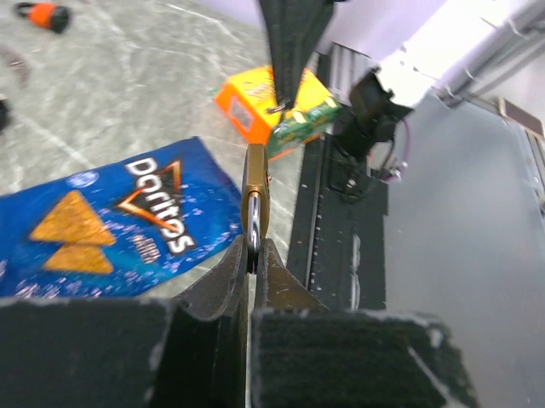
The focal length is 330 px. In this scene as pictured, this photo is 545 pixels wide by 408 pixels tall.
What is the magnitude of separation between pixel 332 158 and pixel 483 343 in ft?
1.209

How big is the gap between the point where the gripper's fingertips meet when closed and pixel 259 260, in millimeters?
35

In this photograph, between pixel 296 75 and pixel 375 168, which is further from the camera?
pixel 375 168

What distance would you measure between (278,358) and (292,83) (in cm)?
18.5

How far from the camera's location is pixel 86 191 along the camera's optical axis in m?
0.379

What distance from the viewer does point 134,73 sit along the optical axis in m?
0.526

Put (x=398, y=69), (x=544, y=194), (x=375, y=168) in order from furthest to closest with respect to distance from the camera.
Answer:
(x=544, y=194) → (x=375, y=168) → (x=398, y=69)

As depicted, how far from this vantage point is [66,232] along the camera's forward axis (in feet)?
1.159

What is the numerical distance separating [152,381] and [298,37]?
0.619 feet

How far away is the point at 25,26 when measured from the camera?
0.502 m

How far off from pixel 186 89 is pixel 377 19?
1.408 feet

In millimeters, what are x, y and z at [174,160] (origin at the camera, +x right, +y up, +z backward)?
(-127, 60, -435)

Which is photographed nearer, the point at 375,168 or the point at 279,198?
the point at 279,198

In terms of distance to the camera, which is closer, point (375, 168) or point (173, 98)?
point (173, 98)

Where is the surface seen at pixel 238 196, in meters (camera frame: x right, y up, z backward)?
(-0.043, 0.012, -0.444)

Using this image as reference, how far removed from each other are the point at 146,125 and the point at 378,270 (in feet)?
1.331

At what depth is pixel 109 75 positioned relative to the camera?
20.04 inches

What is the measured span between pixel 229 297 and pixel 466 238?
621 millimetres

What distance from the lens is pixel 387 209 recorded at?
55.9 centimetres

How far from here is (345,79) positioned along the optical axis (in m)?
0.691

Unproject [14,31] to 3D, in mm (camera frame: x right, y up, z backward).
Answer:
(-382, 262, -493)

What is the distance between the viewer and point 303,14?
177mm

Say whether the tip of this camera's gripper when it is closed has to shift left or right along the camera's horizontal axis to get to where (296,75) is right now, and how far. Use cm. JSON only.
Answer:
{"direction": "right", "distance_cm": 2.1}

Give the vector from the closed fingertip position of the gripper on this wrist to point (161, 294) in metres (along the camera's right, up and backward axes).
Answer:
(-0.123, -0.086, -0.240)

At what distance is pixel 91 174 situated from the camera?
393mm

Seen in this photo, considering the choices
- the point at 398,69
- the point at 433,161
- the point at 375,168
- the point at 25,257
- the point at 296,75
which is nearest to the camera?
the point at 296,75

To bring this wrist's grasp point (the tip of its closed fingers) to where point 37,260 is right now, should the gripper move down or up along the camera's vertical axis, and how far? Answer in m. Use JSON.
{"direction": "down", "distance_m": 0.037}
